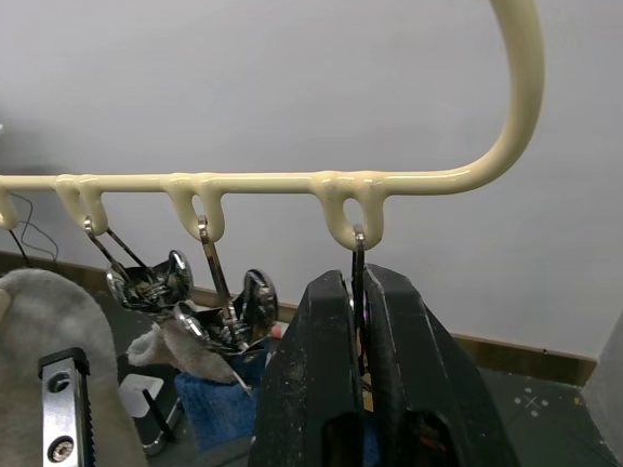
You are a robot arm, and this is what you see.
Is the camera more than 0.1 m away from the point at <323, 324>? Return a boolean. False
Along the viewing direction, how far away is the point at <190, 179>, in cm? 12.5 cm
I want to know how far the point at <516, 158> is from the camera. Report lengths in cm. 9.7 cm
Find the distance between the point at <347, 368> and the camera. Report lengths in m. 0.066 m
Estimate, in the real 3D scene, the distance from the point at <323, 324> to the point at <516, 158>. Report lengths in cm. 6.1 cm
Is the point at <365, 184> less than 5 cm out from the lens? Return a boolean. False
